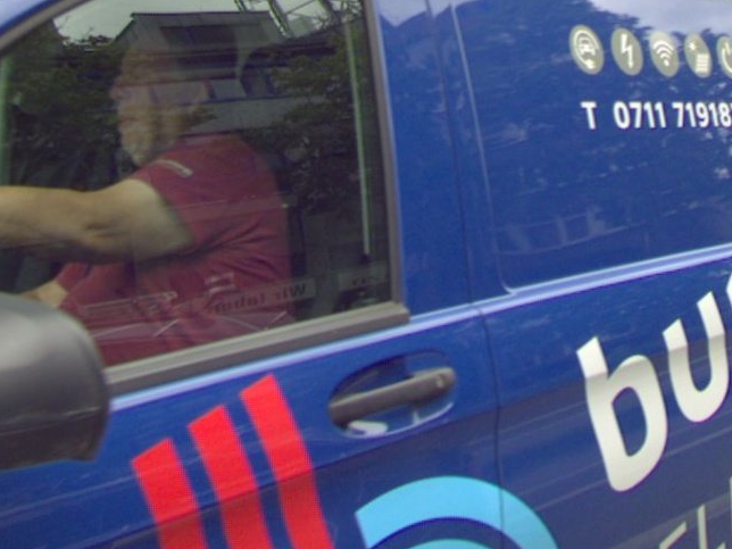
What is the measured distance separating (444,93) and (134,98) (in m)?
0.59

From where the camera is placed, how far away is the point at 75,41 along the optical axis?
1377 mm

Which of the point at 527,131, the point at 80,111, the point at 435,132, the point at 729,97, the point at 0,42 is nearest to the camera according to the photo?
the point at 0,42

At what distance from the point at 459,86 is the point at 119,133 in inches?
25.8

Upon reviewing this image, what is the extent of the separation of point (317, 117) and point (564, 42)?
463 millimetres

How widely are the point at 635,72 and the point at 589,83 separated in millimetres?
371

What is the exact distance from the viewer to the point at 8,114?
4.28ft

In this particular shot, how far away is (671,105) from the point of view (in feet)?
7.13

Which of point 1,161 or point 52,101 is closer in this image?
point 52,101

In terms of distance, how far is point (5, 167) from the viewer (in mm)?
1748

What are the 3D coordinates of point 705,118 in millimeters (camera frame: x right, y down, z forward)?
(709, -320, 2348)

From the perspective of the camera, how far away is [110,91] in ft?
5.03

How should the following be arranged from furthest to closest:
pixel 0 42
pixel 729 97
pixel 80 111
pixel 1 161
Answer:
pixel 729 97, pixel 1 161, pixel 80 111, pixel 0 42

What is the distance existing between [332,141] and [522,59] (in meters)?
0.44

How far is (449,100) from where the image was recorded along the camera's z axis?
1.79 m

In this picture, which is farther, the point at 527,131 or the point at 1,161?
the point at 527,131

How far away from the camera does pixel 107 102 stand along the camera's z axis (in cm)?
154

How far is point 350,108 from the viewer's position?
216 centimetres

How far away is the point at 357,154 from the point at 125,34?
0.65 metres

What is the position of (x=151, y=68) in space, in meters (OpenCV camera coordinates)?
(-0.30, -0.27, 1.52)

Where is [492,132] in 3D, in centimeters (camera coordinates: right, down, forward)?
(22, -25, 197)

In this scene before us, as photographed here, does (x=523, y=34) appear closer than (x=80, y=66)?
No

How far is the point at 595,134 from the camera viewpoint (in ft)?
6.41
